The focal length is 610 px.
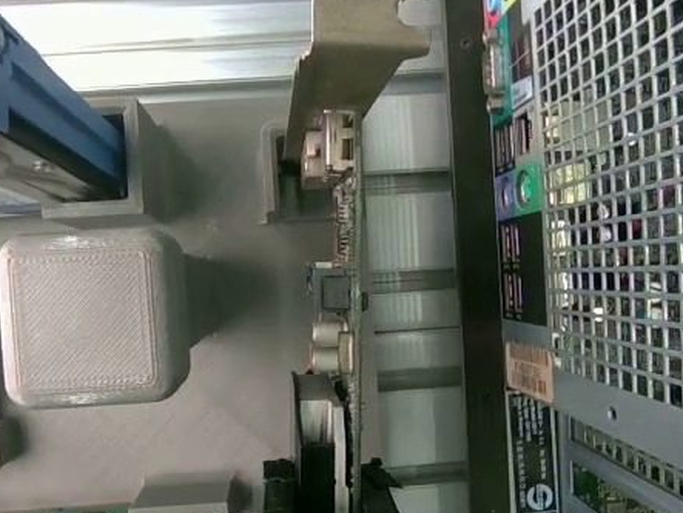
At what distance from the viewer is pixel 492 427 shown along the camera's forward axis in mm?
235

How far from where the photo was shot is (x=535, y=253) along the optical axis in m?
0.206

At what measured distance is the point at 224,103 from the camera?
0.798ft

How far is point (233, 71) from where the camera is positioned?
0.811 ft

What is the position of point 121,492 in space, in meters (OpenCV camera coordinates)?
(-0.088, 0.094, 0.230)

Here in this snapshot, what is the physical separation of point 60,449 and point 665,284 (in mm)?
215

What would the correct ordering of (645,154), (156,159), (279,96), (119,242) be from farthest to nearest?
1. (279,96)
2. (156,159)
3. (645,154)
4. (119,242)

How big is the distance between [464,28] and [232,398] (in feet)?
0.553

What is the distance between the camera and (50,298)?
0.096 metres

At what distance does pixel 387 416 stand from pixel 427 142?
113 millimetres

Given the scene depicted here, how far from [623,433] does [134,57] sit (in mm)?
218

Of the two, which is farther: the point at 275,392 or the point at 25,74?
the point at 275,392

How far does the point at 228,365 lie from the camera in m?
0.238

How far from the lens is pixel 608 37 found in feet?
0.525

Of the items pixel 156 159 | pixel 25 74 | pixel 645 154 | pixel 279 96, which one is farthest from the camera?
pixel 279 96

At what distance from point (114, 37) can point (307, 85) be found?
155mm

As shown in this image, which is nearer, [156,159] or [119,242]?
[119,242]

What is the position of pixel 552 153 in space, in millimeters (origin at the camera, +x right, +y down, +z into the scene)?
(64, -31, 191)

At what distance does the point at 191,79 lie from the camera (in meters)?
0.246

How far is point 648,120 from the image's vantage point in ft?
0.473

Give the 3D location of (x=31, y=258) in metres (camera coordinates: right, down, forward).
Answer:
(-0.051, 0.000, 0.096)

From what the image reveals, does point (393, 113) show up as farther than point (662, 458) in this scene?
Yes

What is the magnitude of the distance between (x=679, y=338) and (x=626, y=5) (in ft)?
0.257
